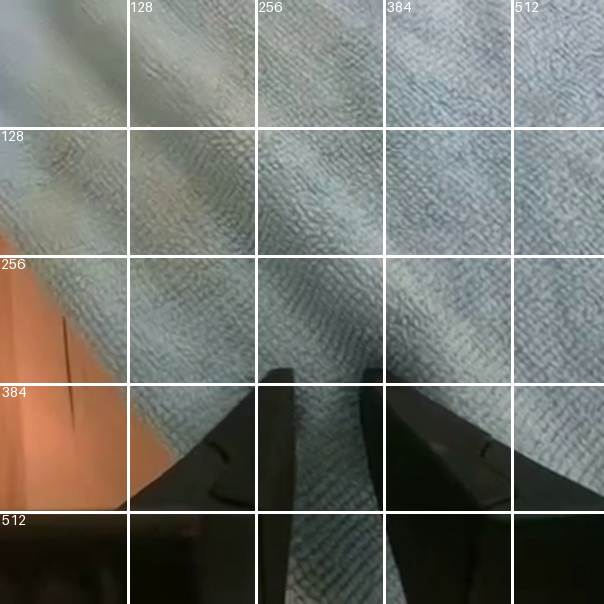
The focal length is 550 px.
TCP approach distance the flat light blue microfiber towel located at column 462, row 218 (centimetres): 1.3
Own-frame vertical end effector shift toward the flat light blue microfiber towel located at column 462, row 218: up
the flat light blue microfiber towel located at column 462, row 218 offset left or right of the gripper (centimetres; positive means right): 2.4
